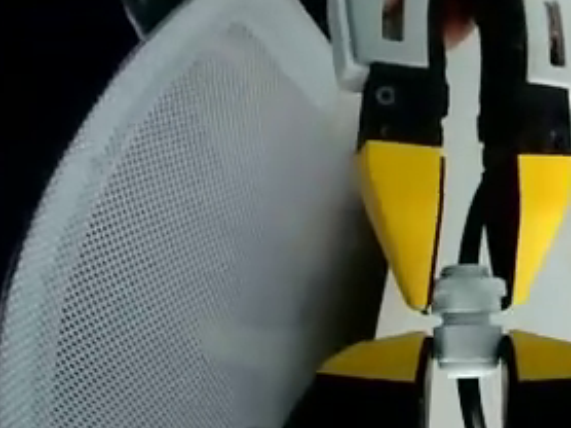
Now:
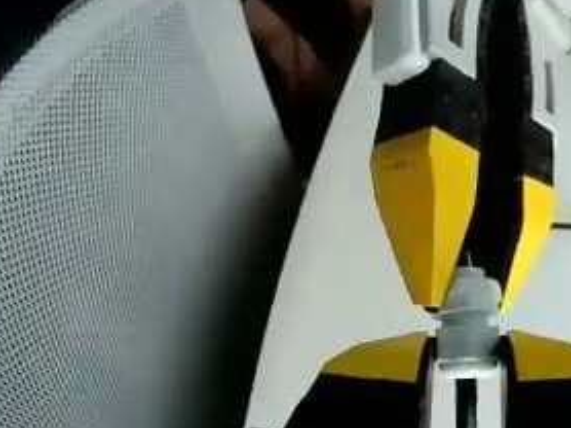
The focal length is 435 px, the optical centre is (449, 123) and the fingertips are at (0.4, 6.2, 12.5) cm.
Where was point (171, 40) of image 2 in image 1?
[237, 57]
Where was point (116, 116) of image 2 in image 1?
[199, 139]
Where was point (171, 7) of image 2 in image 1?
[229, 27]
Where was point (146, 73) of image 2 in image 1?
[221, 93]
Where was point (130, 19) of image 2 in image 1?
[190, 49]
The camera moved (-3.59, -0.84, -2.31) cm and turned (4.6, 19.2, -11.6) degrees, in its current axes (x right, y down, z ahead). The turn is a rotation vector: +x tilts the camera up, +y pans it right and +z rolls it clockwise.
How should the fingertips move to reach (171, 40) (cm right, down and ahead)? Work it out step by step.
Match in image 1: (237, 57)
Lens distortion: too large to triangulate
Estimated depth ≈ 24.3 cm
Right of the camera ≈ -18.5 cm
Down from the camera ≈ -5.6 cm
Offset = (right, down, depth) - fingertips = (-18.5, -5.6, 24.3) - (0.4, 6.2, 12.5) = (-18.9, -11.8, 11.8) cm
Is that point where the fingertips would close? no
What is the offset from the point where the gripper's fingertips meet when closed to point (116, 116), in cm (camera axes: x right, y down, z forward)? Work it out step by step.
Match in image 1: (199, 139)
Lens distortion: too large to triangulate
Estimated depth ≈ 20.3 cm
Right of the camera ≈ -19.8 cm
Down from the camera ≈ -0.5 cm
Offset = (right, down, depth) - fingertips = (-19.8, -0.5, 20.3) - (0.4, 6.2, 12.5) = (-20.2, -6.7, 7.8) cm
Is that point where the fingertips would close? no
